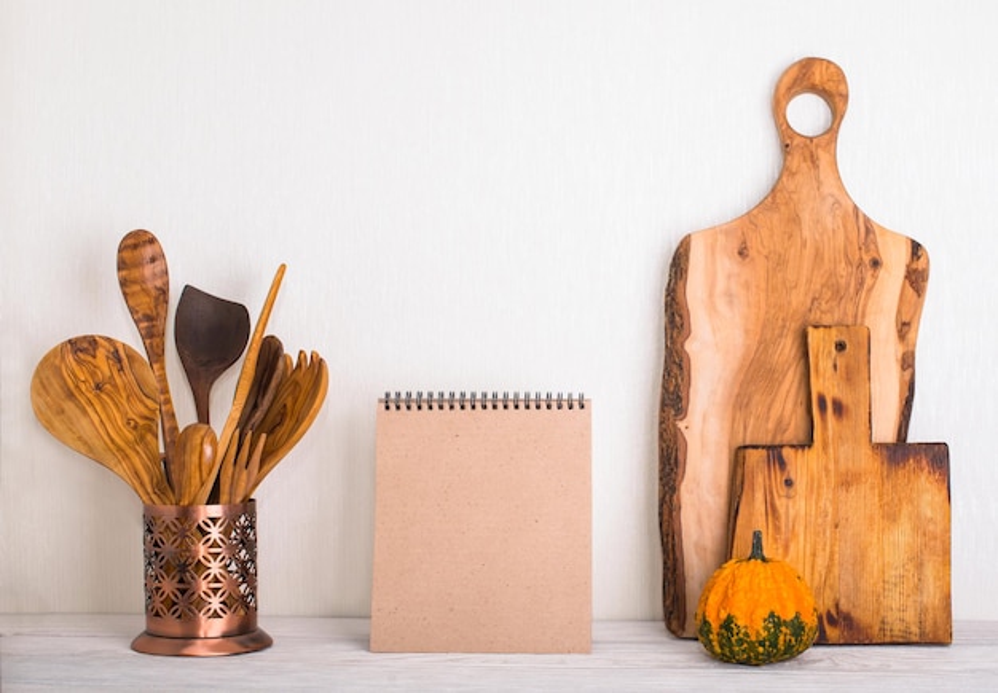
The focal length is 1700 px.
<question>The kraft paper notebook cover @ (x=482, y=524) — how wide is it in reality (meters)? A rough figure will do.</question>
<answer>0.2</answer>
